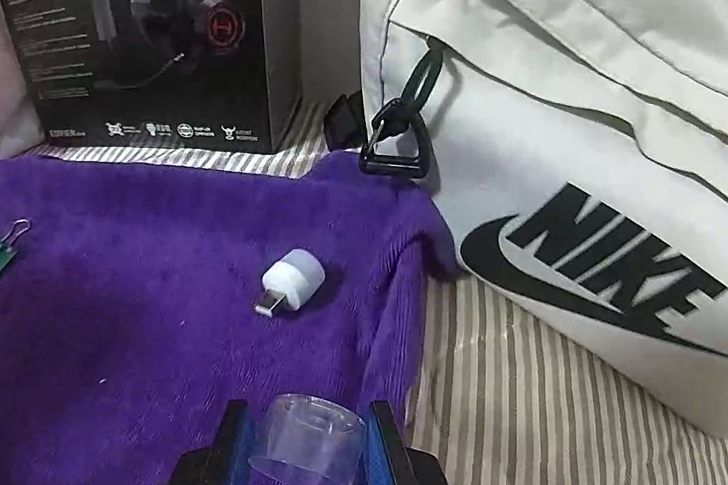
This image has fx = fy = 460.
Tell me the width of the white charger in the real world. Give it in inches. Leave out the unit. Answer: 1
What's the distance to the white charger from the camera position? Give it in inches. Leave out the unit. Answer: 8
